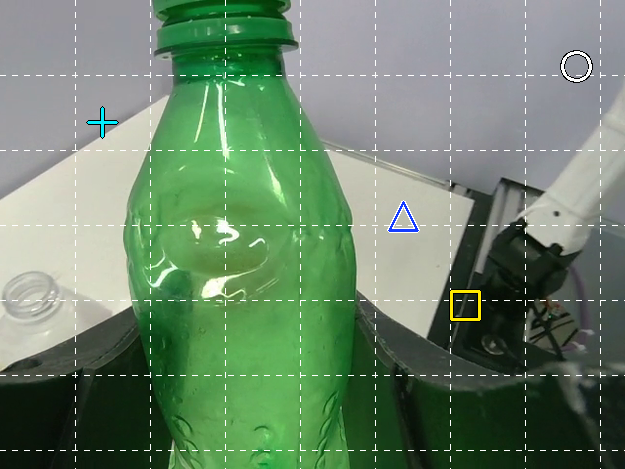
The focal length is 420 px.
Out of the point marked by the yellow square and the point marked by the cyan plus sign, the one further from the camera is the point marked by the cyan plus sign.
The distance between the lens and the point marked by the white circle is 0.669 m.
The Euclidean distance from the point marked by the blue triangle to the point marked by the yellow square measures 0.189 m.
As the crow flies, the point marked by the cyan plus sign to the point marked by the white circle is 0.831 m.
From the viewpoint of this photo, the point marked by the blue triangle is 0.741 m away.
